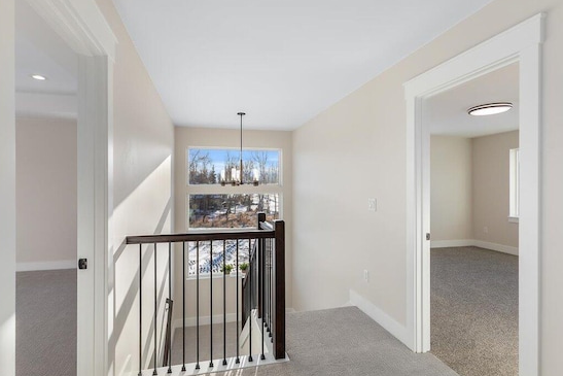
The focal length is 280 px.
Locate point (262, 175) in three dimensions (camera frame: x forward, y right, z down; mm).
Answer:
(5527, -373, -237)

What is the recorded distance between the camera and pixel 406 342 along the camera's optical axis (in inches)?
91.6

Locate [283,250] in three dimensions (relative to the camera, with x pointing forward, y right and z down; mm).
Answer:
(2135, 11, 477)

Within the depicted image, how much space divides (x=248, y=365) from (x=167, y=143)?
3139mm

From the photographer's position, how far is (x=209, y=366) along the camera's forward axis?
1.96m

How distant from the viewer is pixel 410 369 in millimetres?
2023

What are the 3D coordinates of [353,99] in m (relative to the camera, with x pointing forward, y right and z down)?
(3.26, 0.81, -1.00)

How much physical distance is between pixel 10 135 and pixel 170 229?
3.77m

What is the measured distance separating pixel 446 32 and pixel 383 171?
1156 mm

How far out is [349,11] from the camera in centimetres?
182

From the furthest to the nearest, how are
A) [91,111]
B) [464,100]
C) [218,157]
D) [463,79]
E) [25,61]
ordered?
[218,157]
[464,100]
[25,61]
[463,79]
[91,111]

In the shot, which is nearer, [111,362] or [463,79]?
[111,362]

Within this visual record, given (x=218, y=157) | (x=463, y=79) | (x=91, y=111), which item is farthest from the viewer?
(x=218, y=157)

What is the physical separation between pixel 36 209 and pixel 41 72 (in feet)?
8.74

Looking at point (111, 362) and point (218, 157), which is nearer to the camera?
point (111, 362)

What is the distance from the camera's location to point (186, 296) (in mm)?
5224

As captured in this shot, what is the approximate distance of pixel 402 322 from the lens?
239cm

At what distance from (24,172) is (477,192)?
29.0 ft

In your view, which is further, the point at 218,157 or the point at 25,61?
the point at 218,157

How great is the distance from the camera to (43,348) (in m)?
2.18

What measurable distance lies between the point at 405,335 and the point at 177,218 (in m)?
4.01

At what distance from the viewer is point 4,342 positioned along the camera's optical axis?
74 cm

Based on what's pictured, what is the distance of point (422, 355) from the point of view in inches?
86.6
